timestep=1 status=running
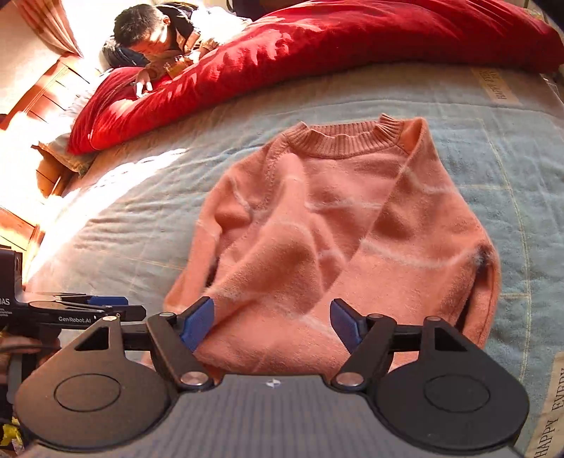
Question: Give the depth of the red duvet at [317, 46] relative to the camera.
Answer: 45.2 centimeters

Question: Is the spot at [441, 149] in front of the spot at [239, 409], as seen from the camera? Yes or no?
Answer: no

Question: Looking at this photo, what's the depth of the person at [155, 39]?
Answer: 65.3 centimeters

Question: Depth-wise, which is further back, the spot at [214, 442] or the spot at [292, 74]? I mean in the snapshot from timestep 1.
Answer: the spot at [292, 74]

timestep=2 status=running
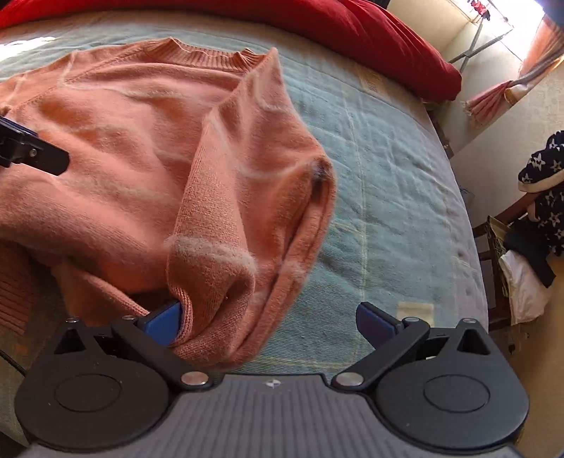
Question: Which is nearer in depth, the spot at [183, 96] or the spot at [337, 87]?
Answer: the spot at [183, 96]

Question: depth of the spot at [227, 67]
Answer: 32.4 centimeters

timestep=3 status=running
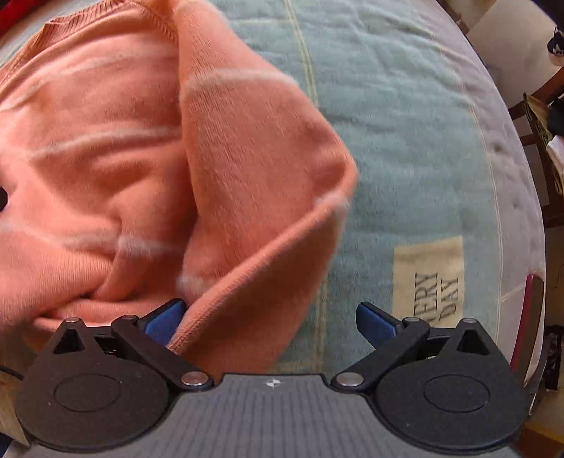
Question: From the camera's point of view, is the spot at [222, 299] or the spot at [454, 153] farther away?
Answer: the spot at [454, 153]

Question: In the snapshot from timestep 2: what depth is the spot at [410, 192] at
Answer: 37.6 centimeters

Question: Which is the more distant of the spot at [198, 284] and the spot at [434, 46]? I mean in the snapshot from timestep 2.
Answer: the spot at [434, 46]

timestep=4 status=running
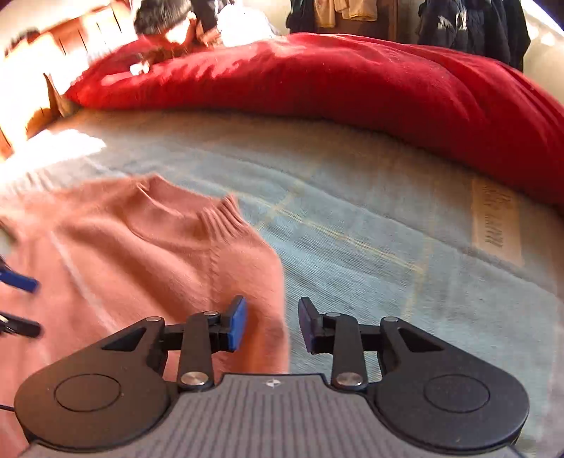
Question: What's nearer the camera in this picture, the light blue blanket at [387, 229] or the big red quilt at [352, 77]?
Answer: the light blue blanket

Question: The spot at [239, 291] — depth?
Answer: 19.2 centimeters

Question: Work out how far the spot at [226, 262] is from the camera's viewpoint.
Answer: 22.1 centimeters

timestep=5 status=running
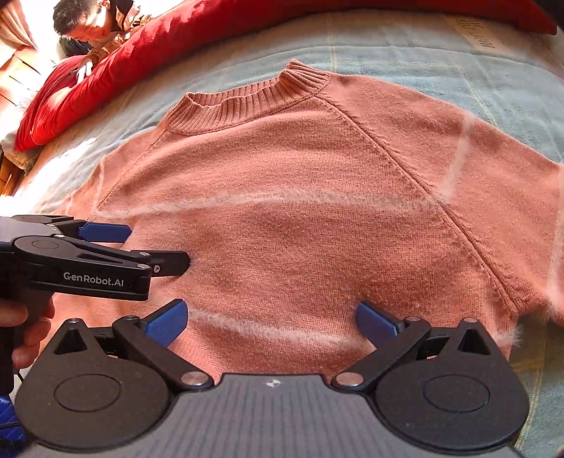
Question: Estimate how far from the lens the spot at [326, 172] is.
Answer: 17.7 centimeters

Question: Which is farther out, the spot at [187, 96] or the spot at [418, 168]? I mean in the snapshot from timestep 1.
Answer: the spot at [187, 96]

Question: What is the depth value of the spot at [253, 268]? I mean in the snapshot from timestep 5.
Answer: 16.5 centimeters

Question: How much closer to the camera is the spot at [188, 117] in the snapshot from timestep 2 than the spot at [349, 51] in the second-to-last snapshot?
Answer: 8.8 centimeters

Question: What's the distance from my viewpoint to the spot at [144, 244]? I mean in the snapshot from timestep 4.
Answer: 24.4 centimeters

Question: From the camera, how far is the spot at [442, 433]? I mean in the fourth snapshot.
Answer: 3.3 centimeters

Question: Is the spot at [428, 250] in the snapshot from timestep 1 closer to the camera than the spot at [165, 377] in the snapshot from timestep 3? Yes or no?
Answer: no

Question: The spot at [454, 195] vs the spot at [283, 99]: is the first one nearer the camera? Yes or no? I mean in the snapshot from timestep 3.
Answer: no

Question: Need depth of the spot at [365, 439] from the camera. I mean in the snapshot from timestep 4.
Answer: 3.7 centimeters

